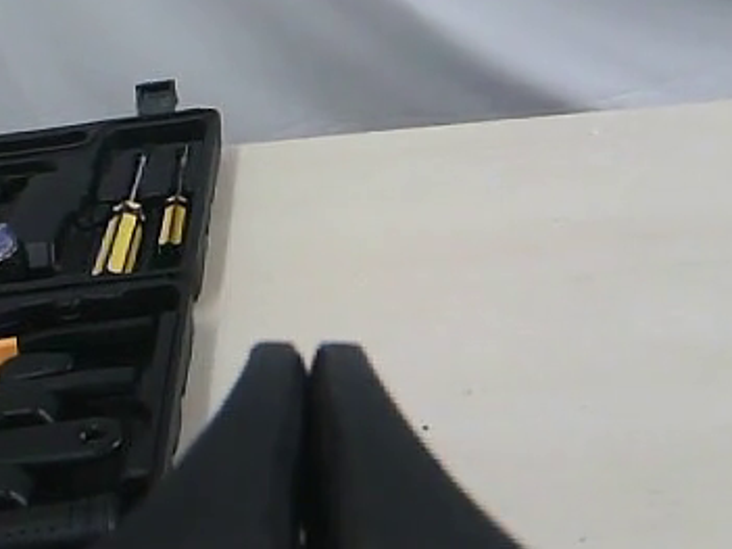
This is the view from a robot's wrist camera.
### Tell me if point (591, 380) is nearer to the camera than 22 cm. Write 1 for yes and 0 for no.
0

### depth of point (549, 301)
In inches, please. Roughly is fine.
20 in

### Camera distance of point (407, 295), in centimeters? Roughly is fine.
53 cm

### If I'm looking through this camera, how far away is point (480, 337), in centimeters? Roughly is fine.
50 cm

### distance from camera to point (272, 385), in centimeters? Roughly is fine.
10 cm

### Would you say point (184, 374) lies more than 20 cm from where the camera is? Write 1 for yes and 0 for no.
1

